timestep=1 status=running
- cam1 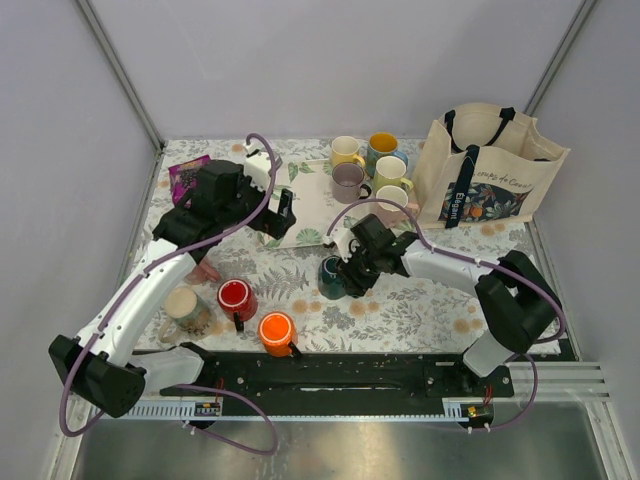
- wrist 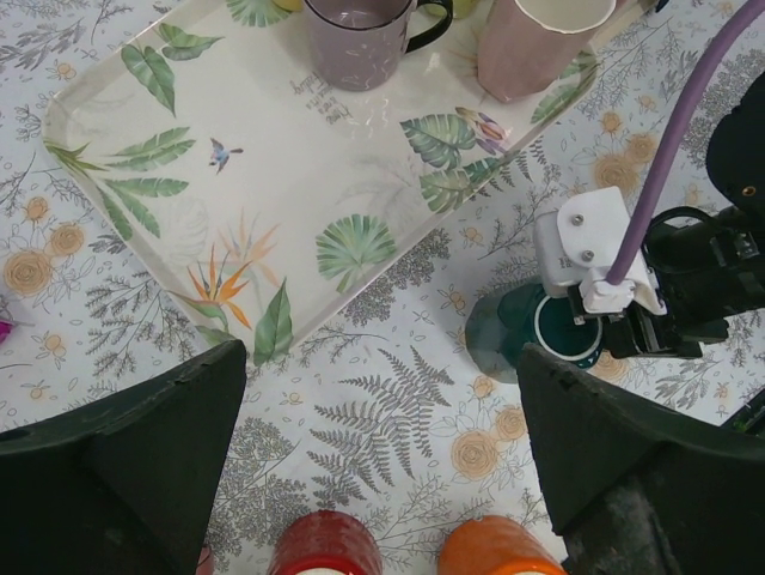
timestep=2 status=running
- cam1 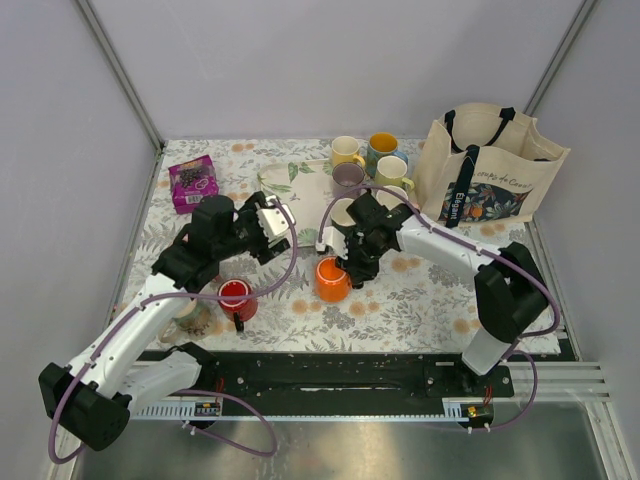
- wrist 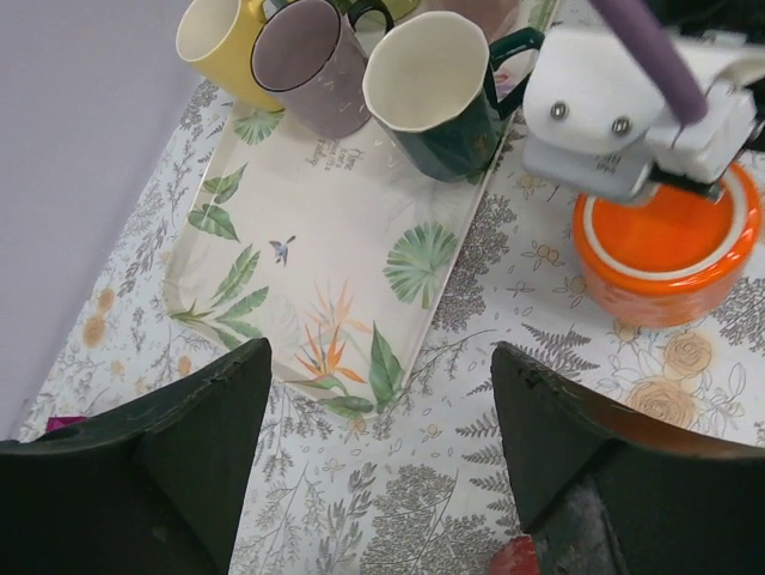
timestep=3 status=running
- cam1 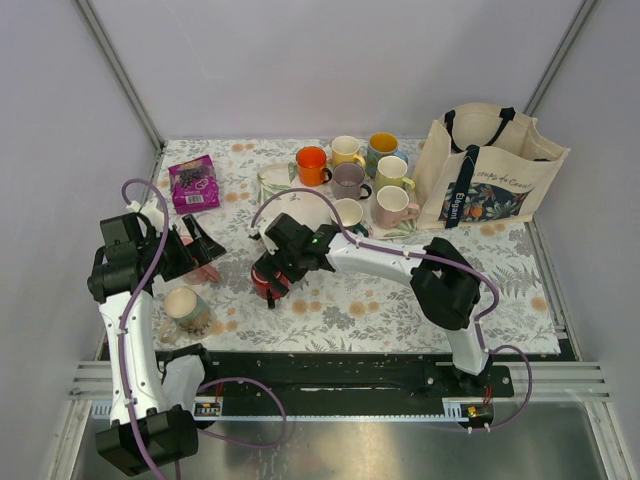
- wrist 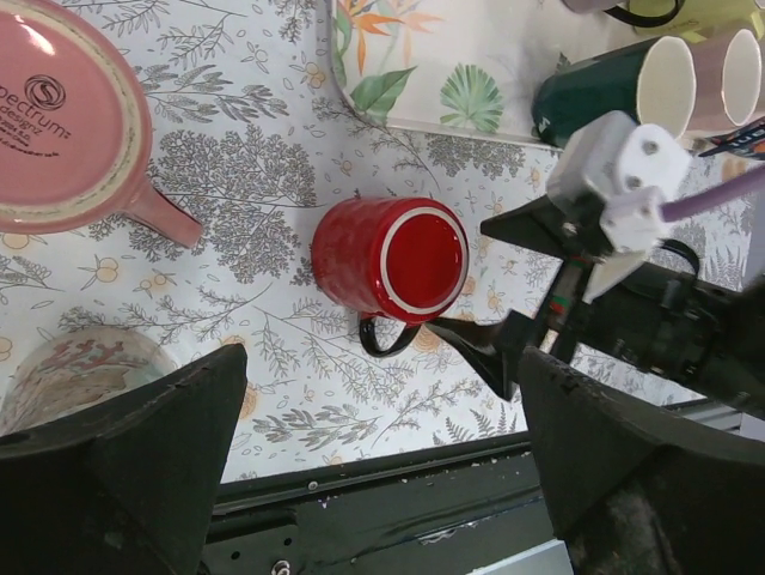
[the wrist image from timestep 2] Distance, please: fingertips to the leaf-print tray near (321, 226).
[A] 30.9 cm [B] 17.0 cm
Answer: A
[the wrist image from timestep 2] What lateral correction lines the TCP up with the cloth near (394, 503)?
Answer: 1.0 cm to the right
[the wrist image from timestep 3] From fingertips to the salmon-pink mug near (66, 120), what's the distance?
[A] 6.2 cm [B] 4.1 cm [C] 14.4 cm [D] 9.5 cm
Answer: C
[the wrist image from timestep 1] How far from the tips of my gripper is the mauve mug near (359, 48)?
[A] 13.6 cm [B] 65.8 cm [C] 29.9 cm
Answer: C
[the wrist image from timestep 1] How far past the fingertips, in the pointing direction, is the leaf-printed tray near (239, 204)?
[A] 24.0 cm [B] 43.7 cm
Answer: A
